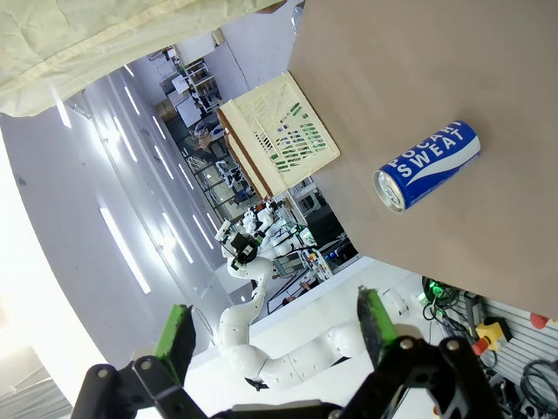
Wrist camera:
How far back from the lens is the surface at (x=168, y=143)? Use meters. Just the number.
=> 5.79
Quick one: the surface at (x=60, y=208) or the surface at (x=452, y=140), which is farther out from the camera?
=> surface at (x=60, y=208)
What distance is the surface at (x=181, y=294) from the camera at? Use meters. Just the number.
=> 4.35
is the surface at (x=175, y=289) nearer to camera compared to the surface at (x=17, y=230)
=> no
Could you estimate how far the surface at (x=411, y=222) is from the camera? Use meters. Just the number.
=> 0.59
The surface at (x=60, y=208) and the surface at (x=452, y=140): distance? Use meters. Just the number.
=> 3.01
